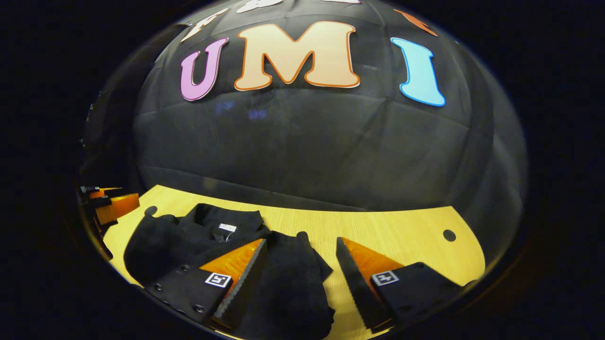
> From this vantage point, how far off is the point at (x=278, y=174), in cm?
47.9
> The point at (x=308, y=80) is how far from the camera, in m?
0.327
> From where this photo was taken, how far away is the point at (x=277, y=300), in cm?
15.3
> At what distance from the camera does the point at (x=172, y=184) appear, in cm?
59.7
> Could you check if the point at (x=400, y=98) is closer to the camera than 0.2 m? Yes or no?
No.
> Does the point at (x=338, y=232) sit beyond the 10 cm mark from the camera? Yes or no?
Yes.
